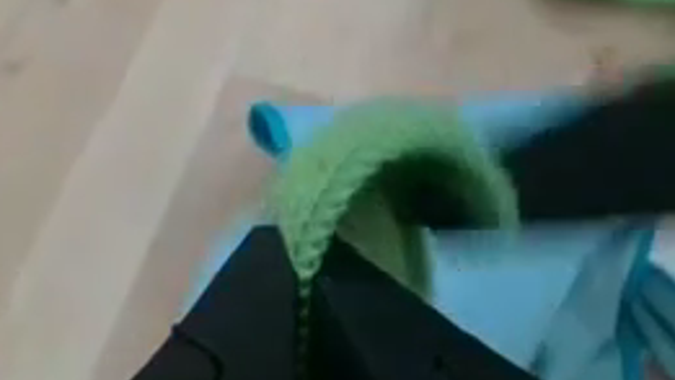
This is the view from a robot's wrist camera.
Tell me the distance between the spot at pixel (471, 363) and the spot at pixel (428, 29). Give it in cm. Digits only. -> 35.6
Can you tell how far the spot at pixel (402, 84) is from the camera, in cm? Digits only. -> 39.7
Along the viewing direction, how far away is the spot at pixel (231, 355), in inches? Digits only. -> 2.8
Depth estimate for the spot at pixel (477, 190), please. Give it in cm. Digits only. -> 10.7
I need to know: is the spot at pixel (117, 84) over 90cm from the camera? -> no
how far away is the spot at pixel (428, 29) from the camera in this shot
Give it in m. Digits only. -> 0.414
